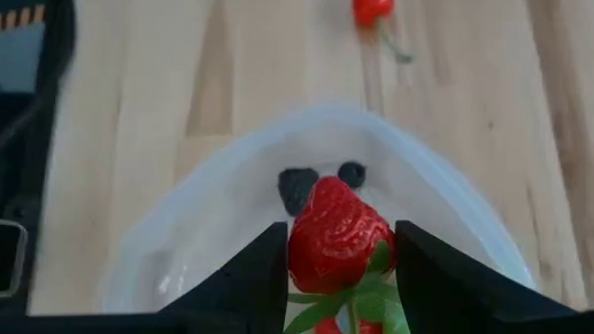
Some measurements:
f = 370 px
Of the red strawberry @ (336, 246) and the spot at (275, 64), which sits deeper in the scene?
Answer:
spot at (275, 64)
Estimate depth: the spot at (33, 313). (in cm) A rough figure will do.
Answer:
23
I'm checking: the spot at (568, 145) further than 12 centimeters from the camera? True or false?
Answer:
true
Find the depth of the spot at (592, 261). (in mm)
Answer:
176
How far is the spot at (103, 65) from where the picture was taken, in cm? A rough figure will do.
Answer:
28
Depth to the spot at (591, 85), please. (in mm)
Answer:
196
